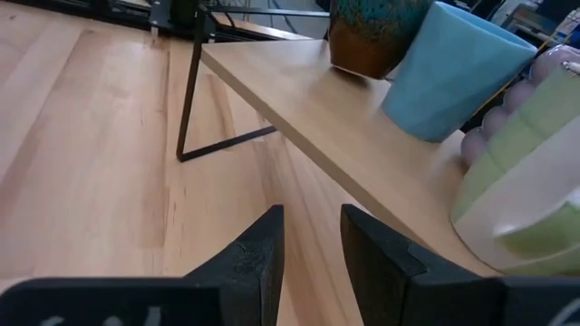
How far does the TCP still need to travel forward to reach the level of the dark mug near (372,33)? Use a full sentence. The dark mug near (372,33) lies ahead of the gripper tips, along the gripper axis, by 193 mm.
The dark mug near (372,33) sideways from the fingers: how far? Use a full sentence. The lateral offset of the dark mug near (372,33) from the gripper fingertips is 65 mm to the right.
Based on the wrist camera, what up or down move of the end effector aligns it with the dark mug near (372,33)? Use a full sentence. In the tool frame, the up-or-down offset from the tool line to the dark mug near (372,33) is 75 mm up.
